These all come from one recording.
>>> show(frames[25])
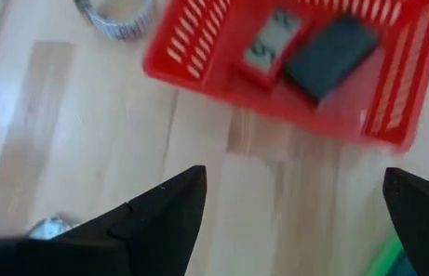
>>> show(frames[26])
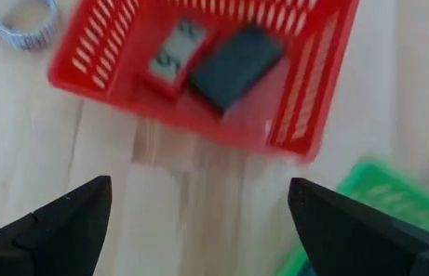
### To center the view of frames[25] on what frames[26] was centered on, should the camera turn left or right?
right

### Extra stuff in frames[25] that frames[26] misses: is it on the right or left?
left

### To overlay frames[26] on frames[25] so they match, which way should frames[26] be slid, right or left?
right

